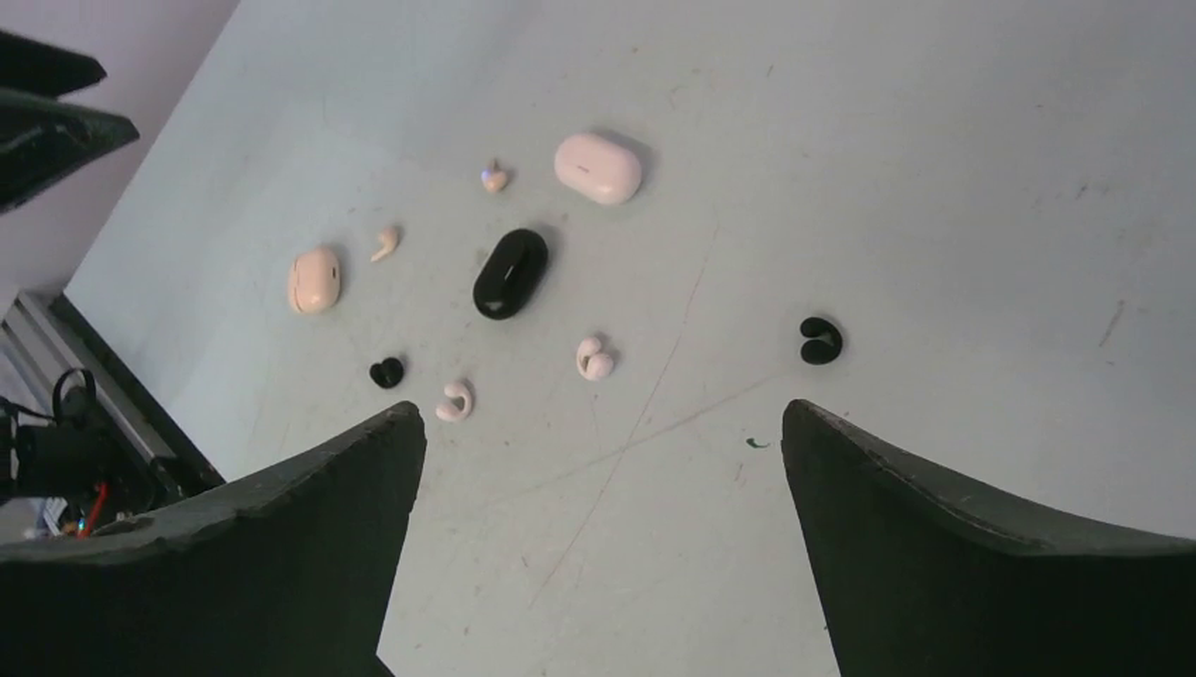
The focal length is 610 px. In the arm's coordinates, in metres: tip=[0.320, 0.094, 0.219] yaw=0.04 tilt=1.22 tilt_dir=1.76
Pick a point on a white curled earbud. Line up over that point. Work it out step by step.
White curled earbud: pixel (454, 409)
Going straight down, the gripper lands at: (754, 478)
Gap right in the picture ~ -0.196 m
Gap up in the picture ~ 0.052 m
Picture right, in the arm's axes = (cos(yaw), sin(yaw)) = (cos(0.04), sin(0.04)) = (0.999, 0.040)
Picture up, in the arm's axes = (-sin(yaw), cos(yaw)) = (-0.040, 0.999)
Move = gap right * picture right + gap up * picture up = -0.196 * (0.999, 0.040) + 0.052 * (-0.040, 0.999) = (-0.198, 0.044) m
Target = tip + move = (0.320, 0.094) + (-0.198, 0.044) = (0.122, 0.138) m
Length of the move = sqrt((-0.198)**2 + 0.044**2) = 0.203 m
Already lined up (within 0.02 m)? 0.203 >= 0.02, so no
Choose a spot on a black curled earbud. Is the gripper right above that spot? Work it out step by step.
Black curled earbud: pixel (824, 346)
Going straight down, the gripper lands at: (754, 478)
Gap right in the picture ~ 0.045 m
Gap up in the picture ~ 0.067 m
Picture right, in the arm's axes = (cos(yaw), sin(yaw)) = (cos(0.04), sin(0.04)) = (0.999, 0.040)
Picture up, in the arm's axes = (-sin(yaw), cos(yaw)) = (-0.040, 0.999)
Move = gap right * picture right + gap up * picture up = 0.045 * (0.999, 0.040) + 0.067 * (-0.040, 0.999) = (0.042, 0.069) m
Target = tip + move = (0.320, 0.094) + (0.042, 0.069) = (0.362, 0.163) m
Length of the move = sqrt(0.042**2 + 0.069**2) = 0.081 m
Lined up (within 0.02 m)? 0.081 >= 0.02, so no
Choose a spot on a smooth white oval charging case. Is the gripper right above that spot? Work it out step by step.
Smooth white oval charging case: pixel (600, 169)
Going straight down, the gripper lands at: (754, 478)
Gap right in the picture ~ -0.080 m
Gap up in the picture ~ 0.199 m
Picture right, in the arm's axes = (cos(yaw), sin(yaw)) = (cos(0.04), sin(0.04)) = (0.999, 0.040)
Picture up, in the arm's axes = (-sin(yaw), cos(yaw)) = (-0.040, 0.999)
Move = gap right * picture right + gap up * picture up = -0.080 * (0.999, 0.040) + 0.199 * (-0.040, 0.999) = (-0.088, 0.196) m
Target = tip + move = (0.320, 0.094) + (-0.088, 0.196) = (0.232, 0.290) m
Length of the move = sqrt((-0.088)**2 + 0.196**2) = 0.215 m
Lined up (within 0.02 m)? 0.215 >= 0.02, so no
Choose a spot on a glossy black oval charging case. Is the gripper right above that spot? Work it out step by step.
Glossy black oval charging case: pixel (516, 264)
Going straight down, the gripper lands at: (754, 478)
Gap right in the picture ~ -0.141 m
Gap up in the picture ~ 0.143 m
Picture right, in the arm's axes = (cos(yaw), sin(yaw)) = (cos(0.04), sin(0.04)) = (0.999, 0.040)
Picture up, in the arm's axes = (-sin(yaw), cos(yaw)) = (-0.040, 0.999)
Move = gap right * picture right + gap up * picture up = -0.141 * (0.999, 0.040) + 0.143 * (-0.040, 0.999) = (-0.147, 0.137) m
Target = tip + move = (0.320, 0.094) + (-0.147, 0.137) = (0.173, 0.231) m
Length of the move = sqrt((-0.147)**2 + 0.137**2) = 0.201 m
Lined up (within 0.02 m)? 0.201 >= 0.02, so no
